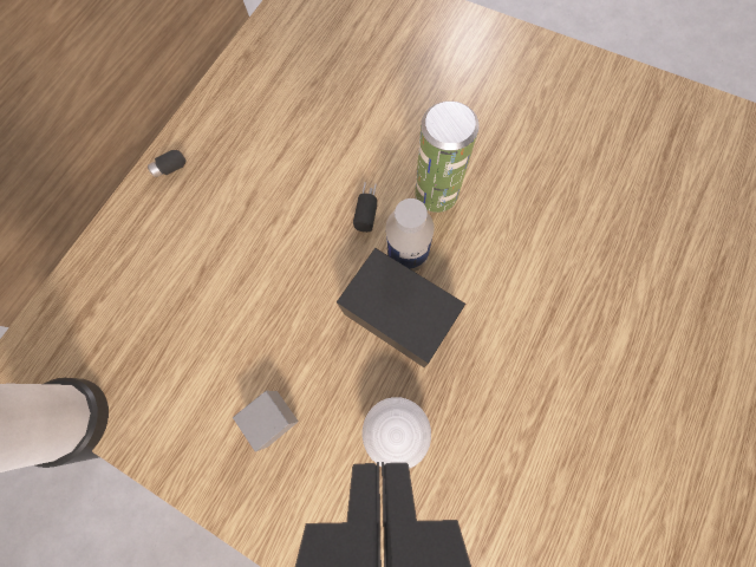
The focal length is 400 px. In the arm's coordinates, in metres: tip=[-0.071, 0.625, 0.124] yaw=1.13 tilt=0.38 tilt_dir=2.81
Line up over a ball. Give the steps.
Ball: at (396, 432)
Where the gripper would land: (390, 431)
Error right in the picture: about 0.005 m
Error up in the picture: about -0.002 m
Picture right, in the arm's axes = (cos(yaw), sin(yaw)) = (cos(1.13), sin(1.13)) = (0.427, 0.904)
Picture up, in the arm's axes = (-sin(yaw), cos(yaw)) = (-0.904, 0.427)
Move = error right * picture right + error up * picture up = 0.005 * (0.427, 0.904) + (-0.002) * (-0.904, 0.427) = (0.004, 0.004) m
Target = tip + move = (-0.071, 0.625) + (0.004, 0.004) = (-0.067, 0.629) m
Length of the move = sqrt(0.004^2 + 0.004^2) = 0.006 m
Lined up before moving (within 0.02 m)? 0.006 < 0.02, so yes
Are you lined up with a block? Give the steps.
Block: at (265, 419)
Where the gripper would land: (390, 431)
Error right in the picture: about -0.122 m
Error up in the picture: about 0.011 m
Picture right, in the arm's axes = (cos(yaw), sin(yaw)) = (cos(1.13), sin(1.13)) = (0.427, 0.904)
Picture up, in the arm's axes = (-sin(yaw), cos(yaw)) = (-0.904, 0.427)
Move = error right * picture right + error up * picture up = -0.122 * (0.427, 0.904) + 0.011 * (-0.904, 0.427) = (-0.062, -0.106) m
Target = tip + move = (-0.071, 0.625) + (-0.062, -0.106) = (-0.133, 0.519) m
Length of the move = sqrt((-0.062)^2 + (-0.106)^2) = 0.123 m
Lined up (within 0.02 m)? 0.123 >= 0.02, so no
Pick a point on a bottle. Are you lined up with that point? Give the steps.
Bottle: at (410, 234)
Where the gripper would land: (390, 431)
Error right in the picture: about 0.026 m
Error up in the picture: about 0.177 m
Picture right, in the arm's axes = (cos(yaw), sin(yaw)) = (cos(1.13), sin(1.13)) = (0.427, 0.904)
Picture up, in the arm's axes = (-sin(yaw), cos(yaw)) = (-0.904, 0.427)
Move = error right * picture right + error up * picture up = 0.026 * (0.427, 0.904) + 0.177 * (-0.904, 0.427) = (-0.149, 0.099) m
Target = tip + move = (-0.071, 0.625) + (-0.149, 0.099) = (-0.220, 0.724) m
Length of the move = sqrt((-0.149)^2 + 0.099^2) = 0.179 m
Lined up (within 0.02 m)? 0.179 >= 0.02, so no
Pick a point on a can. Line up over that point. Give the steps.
Can: at (444, 154)
Where the gripper would land: (390, 431)
Error right in the picture: about 0.060 m
Error up in the picture: about 0.242 m
Picture right, in the arm's axes = (cos(yaw), sin(yaw)) = (cos(1.13), sin(1.13)) = (0.427, 0.904)
Picture up, in the arm's axes = (-sin(yaw), cos(yaw)) = (-0.904, 0.427)
Move = error right * picture right + error up * picture up = 0.060 * (0.427, 0.904) + 0.242 * (-0.904, 0.427) = (-0.193, 0.158) m
Target = tip + move = (-0.071, 0.625) + (-0.193, 0.158) = (-0.264, 0.783) m
Length of the move = sqrt((-0.193)^2 + 0.158^2) = 0.249 m
Lined up before moving (within 0.02 m)? 0.249 >= 0.02, so no
